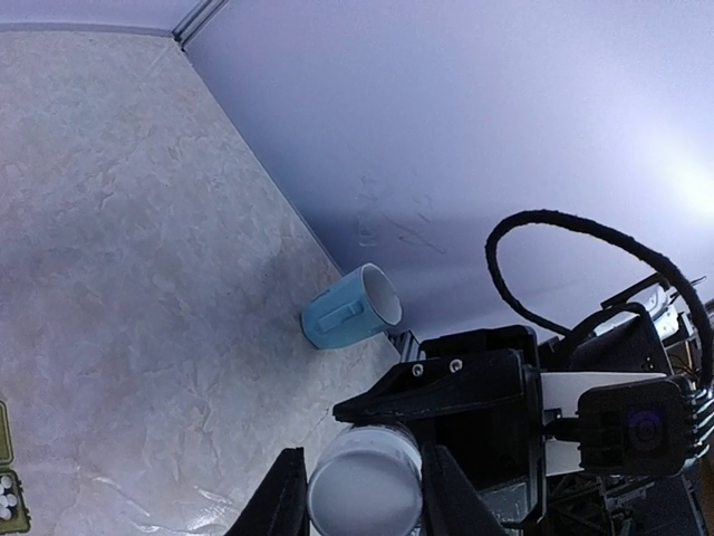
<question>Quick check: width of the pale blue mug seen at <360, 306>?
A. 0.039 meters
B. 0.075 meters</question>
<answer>B</answer>
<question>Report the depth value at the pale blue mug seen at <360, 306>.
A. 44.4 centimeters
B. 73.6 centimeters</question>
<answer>A</answer>
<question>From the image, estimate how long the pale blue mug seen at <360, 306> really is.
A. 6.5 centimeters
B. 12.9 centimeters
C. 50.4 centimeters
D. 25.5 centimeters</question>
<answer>B</answer>
